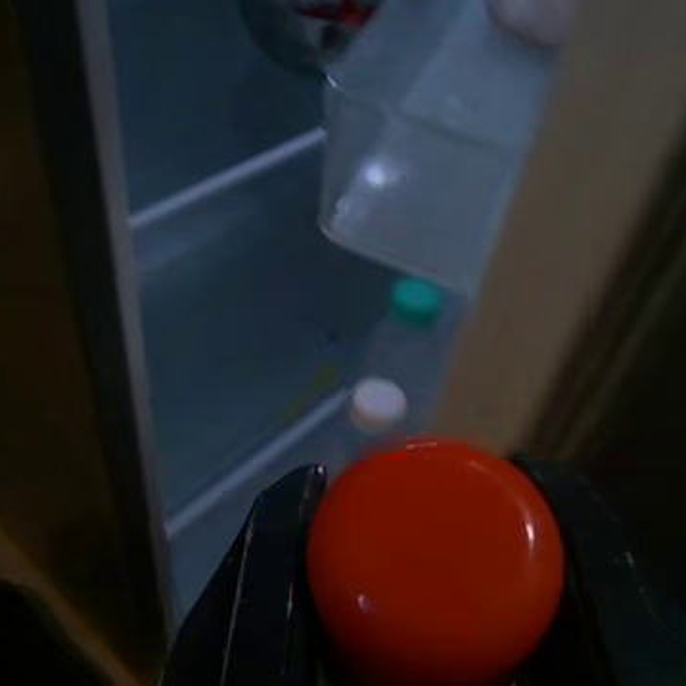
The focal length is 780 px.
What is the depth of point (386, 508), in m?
0.08
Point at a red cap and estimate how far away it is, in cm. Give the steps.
Location: (435, 568)
Opposite edges: (321, 613), (557, 528)
Size in the image = sqrt((557 - 321)**2 + (613 - 528)**2) = 251 px
True size ~ 2.5 cm
Distance from the camera = focal length * true size / size in the image = 780 * 2.5 / 251 = 7.8 cm
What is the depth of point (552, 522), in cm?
7.9
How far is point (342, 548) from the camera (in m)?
0.08
